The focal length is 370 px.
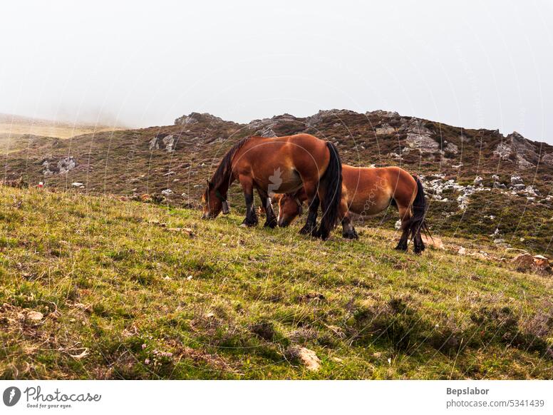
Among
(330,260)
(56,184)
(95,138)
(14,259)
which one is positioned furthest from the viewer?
(95,138)

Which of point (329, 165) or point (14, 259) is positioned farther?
point (329, 165)

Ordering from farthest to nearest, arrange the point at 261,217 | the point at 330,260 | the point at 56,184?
1. the point at 56,184
2. the point at 261,217
3. the point at 330,260

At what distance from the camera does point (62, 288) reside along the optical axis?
14.2ft

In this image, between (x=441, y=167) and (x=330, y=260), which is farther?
(x=441, y=167)

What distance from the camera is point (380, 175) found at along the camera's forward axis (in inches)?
548

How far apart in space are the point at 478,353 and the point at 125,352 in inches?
193

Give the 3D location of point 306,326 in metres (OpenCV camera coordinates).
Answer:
(0.39, 1.59, 4.99)

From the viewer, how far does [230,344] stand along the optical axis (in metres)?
4.19

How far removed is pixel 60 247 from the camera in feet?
19.2

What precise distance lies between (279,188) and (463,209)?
2406 centimetres

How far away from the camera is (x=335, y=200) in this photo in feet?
37.5

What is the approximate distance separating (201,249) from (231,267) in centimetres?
98

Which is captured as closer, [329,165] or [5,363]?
[5,363]

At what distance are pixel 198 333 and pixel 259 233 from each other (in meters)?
6.62

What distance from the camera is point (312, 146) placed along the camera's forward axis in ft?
37.2

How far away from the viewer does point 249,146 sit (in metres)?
12.5

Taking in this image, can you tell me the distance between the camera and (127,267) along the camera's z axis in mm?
5667

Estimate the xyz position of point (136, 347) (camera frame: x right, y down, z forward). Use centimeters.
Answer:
(-138, 138, 368)

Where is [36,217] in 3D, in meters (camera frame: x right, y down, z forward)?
(-4.81, 0.21, 7.45)

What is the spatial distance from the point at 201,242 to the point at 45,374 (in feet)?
16.3

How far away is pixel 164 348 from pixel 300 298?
103 inches

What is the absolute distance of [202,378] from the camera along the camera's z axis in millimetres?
3671
